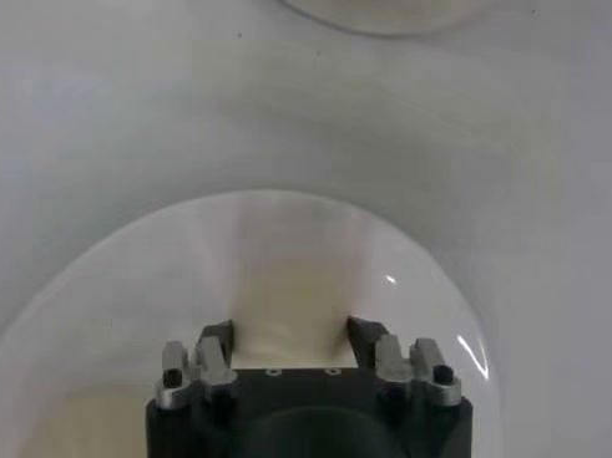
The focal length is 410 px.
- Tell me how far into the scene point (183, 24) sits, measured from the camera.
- It's about 23.3 centimetres away.
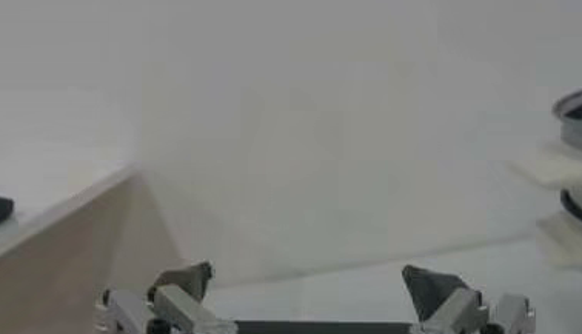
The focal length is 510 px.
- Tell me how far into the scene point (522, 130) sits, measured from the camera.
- It's about 64.7 centimetres away.
